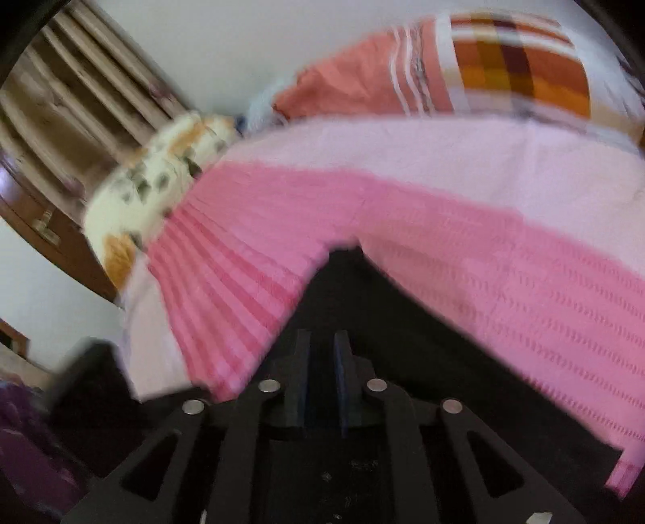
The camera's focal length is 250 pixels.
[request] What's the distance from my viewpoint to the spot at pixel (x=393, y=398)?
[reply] approx. 0.068 meters
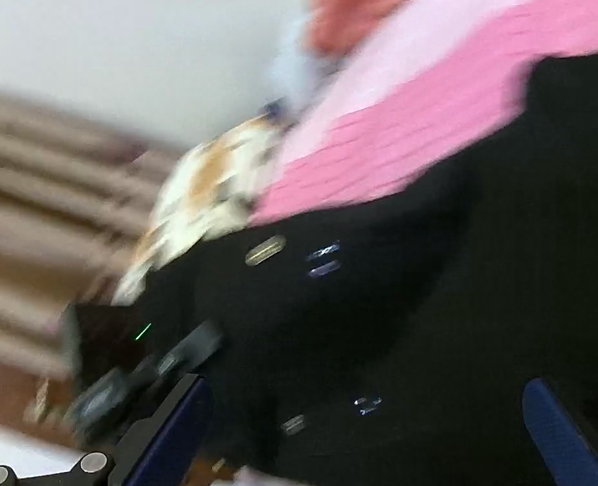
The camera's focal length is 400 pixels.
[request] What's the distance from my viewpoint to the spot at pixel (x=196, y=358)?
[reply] approx. 0.259 meters
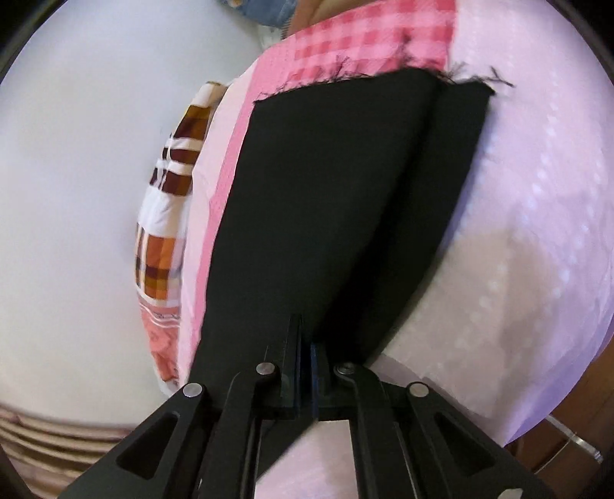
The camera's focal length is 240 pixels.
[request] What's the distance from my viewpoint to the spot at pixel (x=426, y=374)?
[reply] approx. 0.112 meters
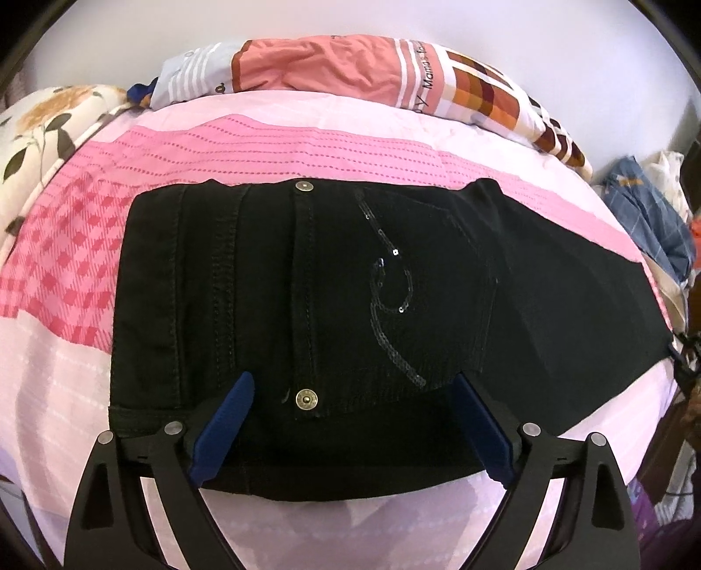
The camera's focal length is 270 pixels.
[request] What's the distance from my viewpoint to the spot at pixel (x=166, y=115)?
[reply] approx. 0.260 meters
